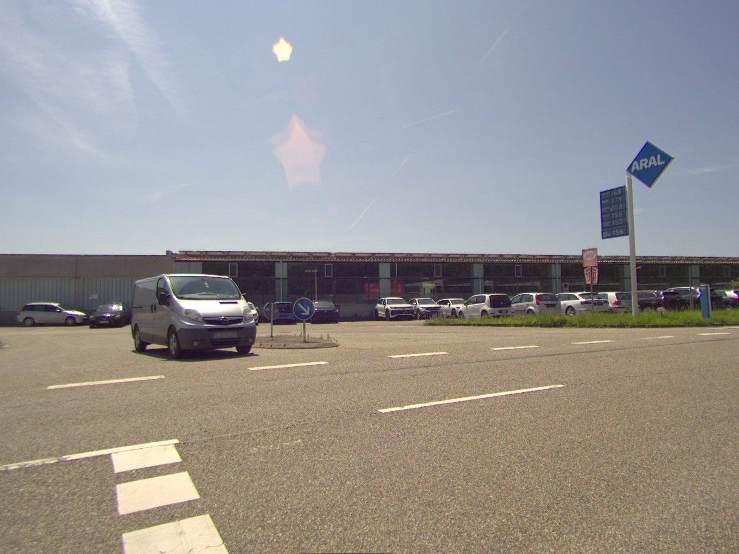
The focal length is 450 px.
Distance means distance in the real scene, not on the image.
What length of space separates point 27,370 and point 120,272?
87.3ft

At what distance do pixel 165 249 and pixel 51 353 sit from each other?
23.9 metres

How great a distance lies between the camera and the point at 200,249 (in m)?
34.0

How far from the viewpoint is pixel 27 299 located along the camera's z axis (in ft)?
99.7

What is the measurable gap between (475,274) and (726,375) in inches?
1242

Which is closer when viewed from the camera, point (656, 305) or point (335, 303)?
point (656, 305)

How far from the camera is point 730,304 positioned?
2557 centimetres

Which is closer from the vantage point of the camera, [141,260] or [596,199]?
[596,199]

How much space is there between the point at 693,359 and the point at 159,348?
12756 mm

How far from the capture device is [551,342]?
40.2 feet

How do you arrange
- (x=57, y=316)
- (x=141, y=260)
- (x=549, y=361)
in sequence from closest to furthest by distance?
(x=549, y=361), (x=57, y=316), (x=141, y=260)

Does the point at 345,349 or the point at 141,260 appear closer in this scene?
the point at 345,349

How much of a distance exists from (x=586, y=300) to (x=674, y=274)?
27.8 m

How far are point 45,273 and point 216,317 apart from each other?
28.1m

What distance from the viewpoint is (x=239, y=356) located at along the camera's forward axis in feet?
31.9

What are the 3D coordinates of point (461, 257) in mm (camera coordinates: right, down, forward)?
(7728, -1575, 38874)

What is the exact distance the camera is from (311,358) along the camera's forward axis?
9295 millimetres

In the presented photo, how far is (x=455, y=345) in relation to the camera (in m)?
11.5

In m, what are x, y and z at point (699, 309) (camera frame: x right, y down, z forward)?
(14.40, 1.38, 20.51)

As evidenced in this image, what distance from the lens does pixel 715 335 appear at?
46.8 feet

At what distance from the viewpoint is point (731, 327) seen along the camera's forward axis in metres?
17.0

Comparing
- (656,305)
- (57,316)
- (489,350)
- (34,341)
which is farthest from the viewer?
(57,316)

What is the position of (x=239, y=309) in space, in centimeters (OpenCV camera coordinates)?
(-306, 74, 1059)
